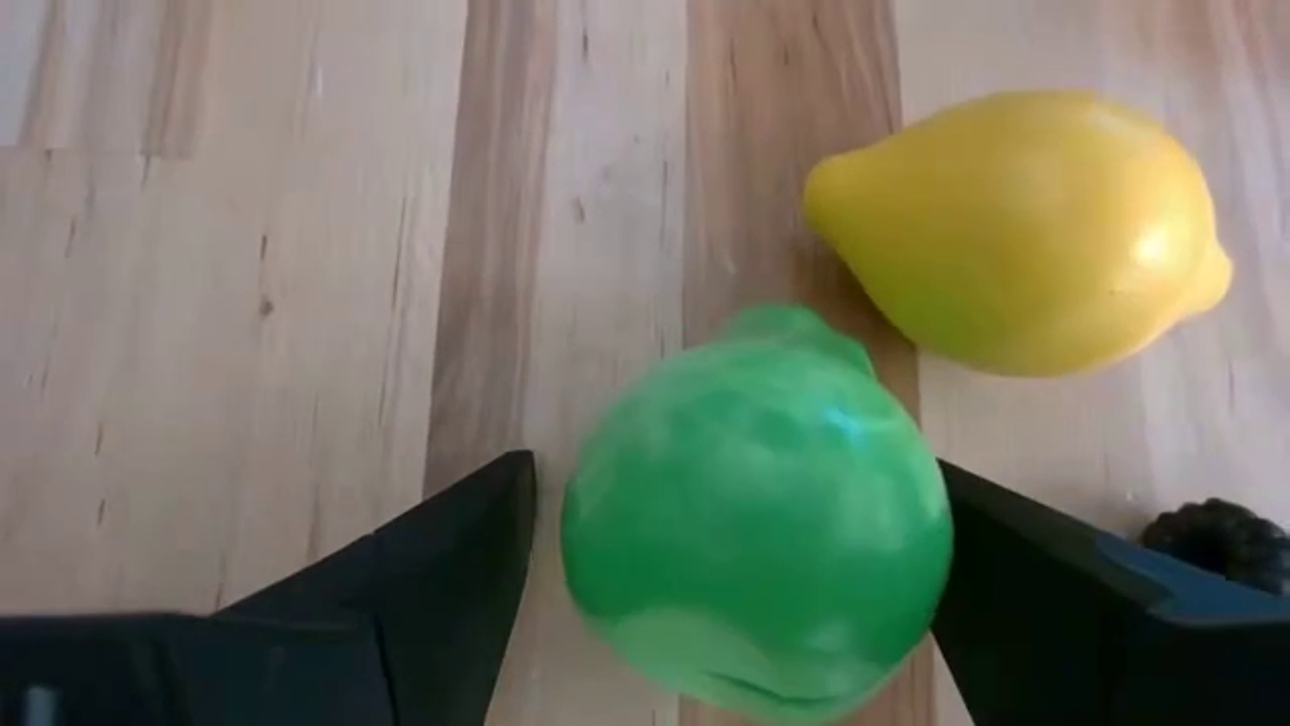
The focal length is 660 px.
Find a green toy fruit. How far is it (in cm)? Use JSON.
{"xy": [758, 535], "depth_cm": 7.2}
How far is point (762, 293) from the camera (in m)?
0.122
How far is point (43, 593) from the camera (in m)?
0.105
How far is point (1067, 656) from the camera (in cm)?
6.6
